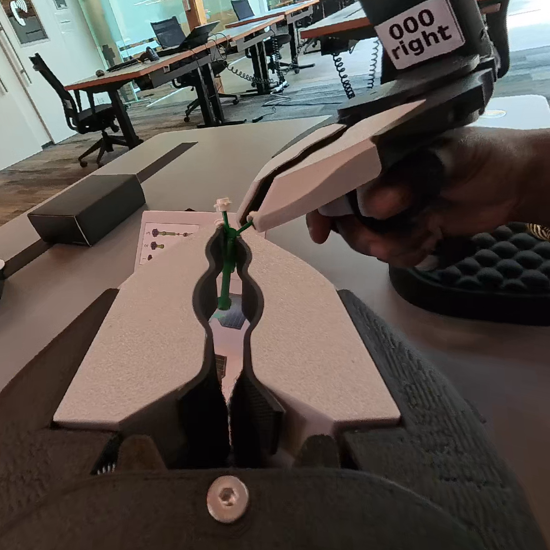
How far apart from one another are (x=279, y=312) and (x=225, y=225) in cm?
5.4

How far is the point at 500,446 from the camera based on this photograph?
0.626 feet

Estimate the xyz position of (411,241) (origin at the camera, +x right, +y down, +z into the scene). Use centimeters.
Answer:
(6.9, -1.9, 19.5)

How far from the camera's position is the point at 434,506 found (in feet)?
0.19

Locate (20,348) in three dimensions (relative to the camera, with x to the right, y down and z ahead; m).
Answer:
(-0.235, 0.066, 0.295)

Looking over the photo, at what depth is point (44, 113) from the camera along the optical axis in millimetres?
4221

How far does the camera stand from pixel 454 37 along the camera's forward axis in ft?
0.62

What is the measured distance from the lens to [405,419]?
0.07 meters

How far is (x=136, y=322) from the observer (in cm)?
8.1

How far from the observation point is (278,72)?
4168 millimetres

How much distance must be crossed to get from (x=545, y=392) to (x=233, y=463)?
17.0 cm

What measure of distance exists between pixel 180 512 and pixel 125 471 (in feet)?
0.04

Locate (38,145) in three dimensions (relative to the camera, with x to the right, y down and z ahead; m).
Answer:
(-3.198, -1.759, 4.223)

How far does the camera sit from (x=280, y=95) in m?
3.98

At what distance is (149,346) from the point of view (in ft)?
0.25
